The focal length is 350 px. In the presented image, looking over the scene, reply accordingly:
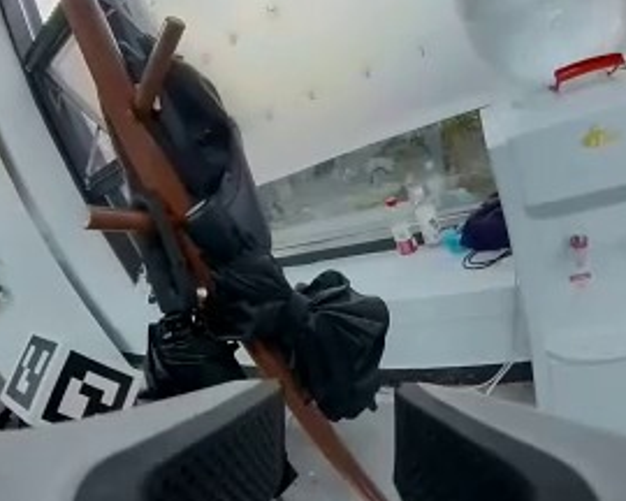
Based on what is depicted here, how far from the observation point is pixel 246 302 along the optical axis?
1.034 ft

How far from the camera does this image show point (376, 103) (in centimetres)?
105.9

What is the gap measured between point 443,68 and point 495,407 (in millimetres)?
1074

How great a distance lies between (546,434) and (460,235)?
102.3cm

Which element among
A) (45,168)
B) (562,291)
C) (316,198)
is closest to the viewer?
(562,291)

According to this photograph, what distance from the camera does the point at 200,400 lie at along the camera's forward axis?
0.094 meters

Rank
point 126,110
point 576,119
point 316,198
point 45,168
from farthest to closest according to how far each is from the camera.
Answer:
point 45,168 > point 316,198 > point 576,119 > point 126,110

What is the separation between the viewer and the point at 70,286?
1763 millimetres

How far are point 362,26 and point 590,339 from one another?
39.43 inches

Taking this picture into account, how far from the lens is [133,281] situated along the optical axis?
2.094 metres

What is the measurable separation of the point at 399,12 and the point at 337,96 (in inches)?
13.18

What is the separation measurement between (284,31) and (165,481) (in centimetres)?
124.0

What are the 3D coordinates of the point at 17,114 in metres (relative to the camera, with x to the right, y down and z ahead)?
(-1.649, -0.691, 1.554)

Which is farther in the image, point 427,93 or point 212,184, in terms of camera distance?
point 427,93

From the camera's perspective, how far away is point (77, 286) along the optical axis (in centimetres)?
181.6

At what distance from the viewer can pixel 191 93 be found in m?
0.306

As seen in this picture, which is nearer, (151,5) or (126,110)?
(126,110)

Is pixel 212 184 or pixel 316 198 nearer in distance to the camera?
pixel 212 184

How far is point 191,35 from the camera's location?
1.173 metres

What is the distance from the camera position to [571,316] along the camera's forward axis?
504 millimetres

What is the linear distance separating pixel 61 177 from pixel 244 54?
1388mm

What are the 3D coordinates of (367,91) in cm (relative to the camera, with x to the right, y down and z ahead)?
(17.2, -50.9, 105.0)

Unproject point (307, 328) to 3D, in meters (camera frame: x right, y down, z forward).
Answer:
(-0.006, 0.075, 0.339)
